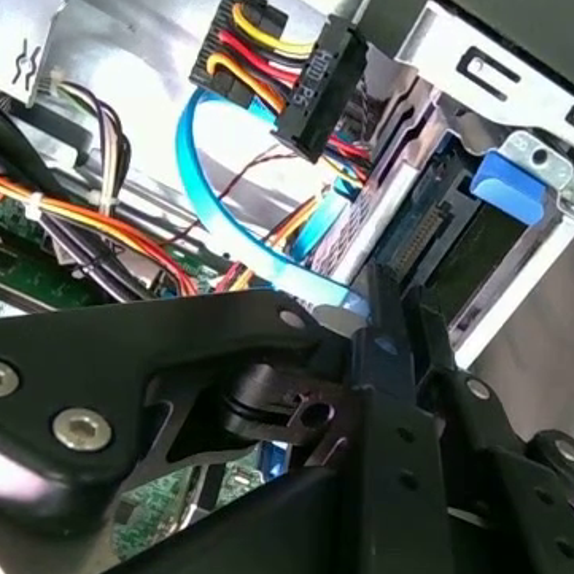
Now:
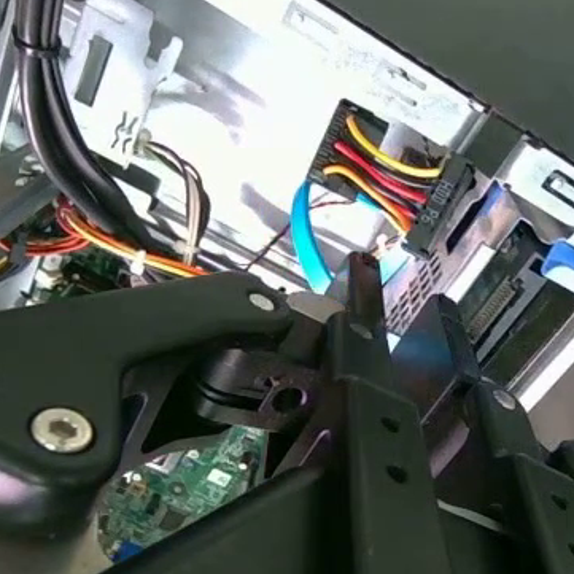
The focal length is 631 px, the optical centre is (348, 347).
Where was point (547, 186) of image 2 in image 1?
[463, 69]
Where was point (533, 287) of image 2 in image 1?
[464, 212]
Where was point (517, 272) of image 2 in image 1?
[443, 194]
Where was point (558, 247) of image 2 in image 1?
[490, 159]
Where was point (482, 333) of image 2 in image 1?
[407, 271]
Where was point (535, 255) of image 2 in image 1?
[463, 172]
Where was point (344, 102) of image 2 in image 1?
out of view
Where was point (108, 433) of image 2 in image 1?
on the gripper
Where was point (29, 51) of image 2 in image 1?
out of view
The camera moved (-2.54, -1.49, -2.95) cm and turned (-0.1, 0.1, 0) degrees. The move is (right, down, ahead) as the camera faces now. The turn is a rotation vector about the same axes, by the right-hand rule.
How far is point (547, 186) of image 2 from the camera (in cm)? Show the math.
Match in image 1: (463, 69)
Lens distortion: small
Corrected for the turn = (463, 69) rotated by (0.1, -0.1, 0) degrees = (462, 68)
Parallax in y = 68 - 186 = -118 px
Pixels from centre = 68 - 347 = -279 px
Depth = (focal length * move down - pixels from centre * move ahead) / parallax = (631 * (-1.49) - (-279) * (-2.95)) / (-118) = (-940.19 - 823.05) / (-118) = -1763.24 / (-118) = 14.9 cm
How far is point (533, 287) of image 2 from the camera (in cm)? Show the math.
Match in image 1: (464, 212)
Lens distortion: small
Corrected for the turn = (464, 212) rotated by (0.1, -0.1, 0) degrees = (463, 211)
Parallax in y = 211 - 287 = -76 px
Pixels from centre = 211 - 347 = -136 px
Depth = (focal length * move down - pixels from centre * move ahead) / parallax = (631 * (-1.49) - (-136) * (-2.95)) / (-76) = (-940.19 - 401.2) / (-76) = -1341.39 / (-76) = 17.6 cm
